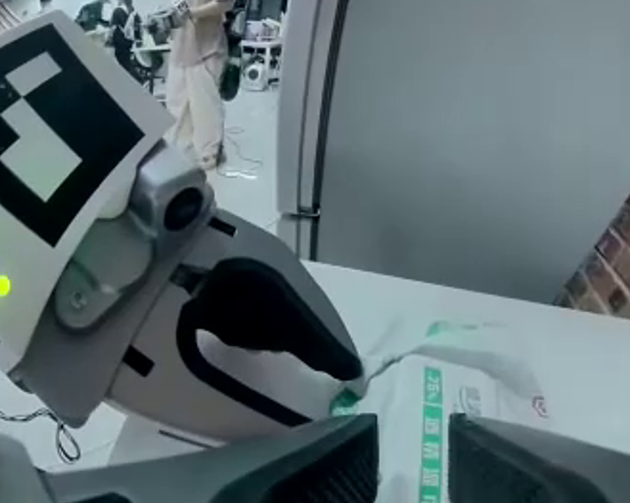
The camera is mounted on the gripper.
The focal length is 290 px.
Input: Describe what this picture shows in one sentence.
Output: A robot gripper with a black-and-white marker on it pinches a white and green plastic package on a white table, with a large grey cabinet or fridge and a person in the background.
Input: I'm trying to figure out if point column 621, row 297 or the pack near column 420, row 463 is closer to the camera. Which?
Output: pack near column 420, row 463
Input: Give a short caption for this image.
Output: Robot gripper pinching a plastic package
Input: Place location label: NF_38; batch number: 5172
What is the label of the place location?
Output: NF_38
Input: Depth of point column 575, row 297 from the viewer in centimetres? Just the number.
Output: 45
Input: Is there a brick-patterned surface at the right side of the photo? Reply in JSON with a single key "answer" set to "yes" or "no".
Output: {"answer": "yes"}
